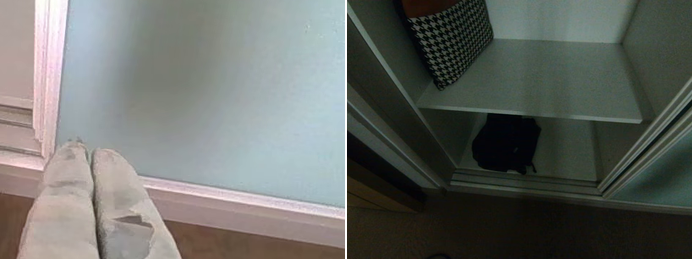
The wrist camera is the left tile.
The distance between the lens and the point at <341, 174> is 0.716 metres.
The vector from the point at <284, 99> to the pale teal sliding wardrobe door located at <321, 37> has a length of 0.087 metres.
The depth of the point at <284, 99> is 0.601 metres.
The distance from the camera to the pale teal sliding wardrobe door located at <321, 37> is 0.530 metres.
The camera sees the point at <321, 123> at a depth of 0.635 metres.
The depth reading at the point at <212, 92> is 0.592 metres.
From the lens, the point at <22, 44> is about 0.799 metres away.
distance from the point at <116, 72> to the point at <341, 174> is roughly 0.316 metres
